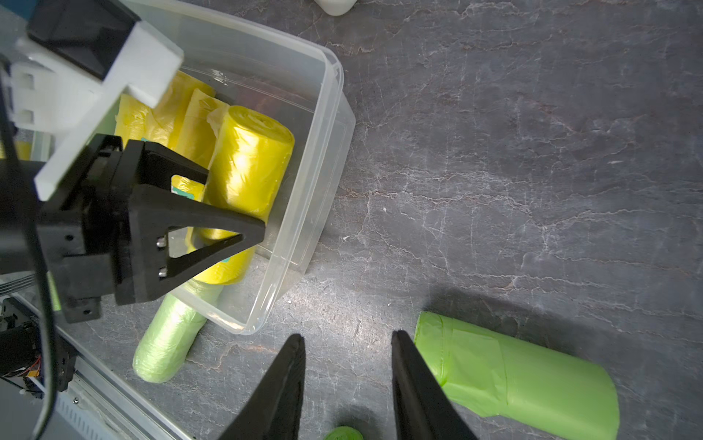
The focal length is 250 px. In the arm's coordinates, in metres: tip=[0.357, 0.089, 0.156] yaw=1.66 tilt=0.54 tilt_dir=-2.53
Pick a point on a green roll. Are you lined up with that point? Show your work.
Green roll: at (524, 377)
Going straight down, the gripper lands at: (391, 269)
Error right in the image ≈ 0.097 m
Error up in the image ≈ -0.054 m
Image right, in the arm's axes = (cos(yaw), sin(yaw)) = (cos(1.66), sin(1.66)) = (-0.089, 0.996)
Image up, in the arm's axes = (-sin(yaw), cos(yaw)) = (-0.996, -0.089)
Move = error right × image right + error up × image up = 0.097 × (-0.089, 0.996) + (-0.054) × (-0.996, -0.089) = (0.045, 0.101) m
Target = tip + move = (0.357, 0.089) + (0.045, 0.101) = (0.402, 0.190) m
Length of the move = √(0.045² + 0.101²) = 0.111 m
Lined up (within 0.02 m)? 0.111 ≥ 0.02, so no
